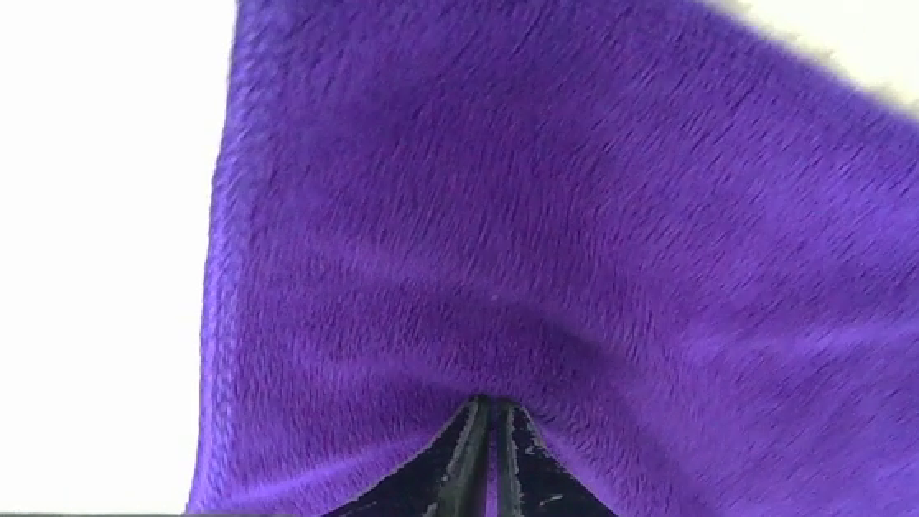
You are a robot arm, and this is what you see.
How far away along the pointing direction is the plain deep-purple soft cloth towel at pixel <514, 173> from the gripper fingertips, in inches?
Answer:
Around 0.8 in
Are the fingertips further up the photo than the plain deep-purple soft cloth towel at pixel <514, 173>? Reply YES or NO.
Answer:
NO
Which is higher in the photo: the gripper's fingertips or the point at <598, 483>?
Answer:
The gripper's fingertips
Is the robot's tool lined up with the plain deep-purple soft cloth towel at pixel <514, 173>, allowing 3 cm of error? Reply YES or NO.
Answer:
NO
